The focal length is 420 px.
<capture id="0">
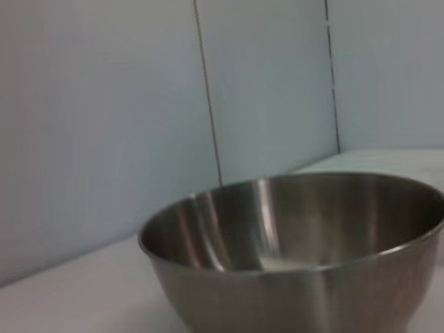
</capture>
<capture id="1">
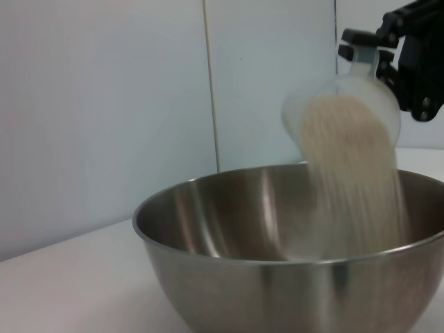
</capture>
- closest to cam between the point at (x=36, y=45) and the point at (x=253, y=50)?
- the point at (x=36, y=45)
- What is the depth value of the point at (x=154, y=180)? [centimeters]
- 61.3 cm
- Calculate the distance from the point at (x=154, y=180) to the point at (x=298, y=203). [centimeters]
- 28.2 cm
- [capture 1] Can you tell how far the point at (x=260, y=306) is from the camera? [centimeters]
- 20.9 cm
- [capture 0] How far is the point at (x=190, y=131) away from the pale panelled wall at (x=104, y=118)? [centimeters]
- 14.9 cm
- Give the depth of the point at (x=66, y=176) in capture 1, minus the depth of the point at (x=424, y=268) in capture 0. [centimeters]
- 29.0 cm
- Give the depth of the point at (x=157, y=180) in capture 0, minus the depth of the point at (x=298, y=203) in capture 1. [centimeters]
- 24.0 cm
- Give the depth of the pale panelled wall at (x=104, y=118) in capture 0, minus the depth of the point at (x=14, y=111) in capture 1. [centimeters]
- 8.8 cm
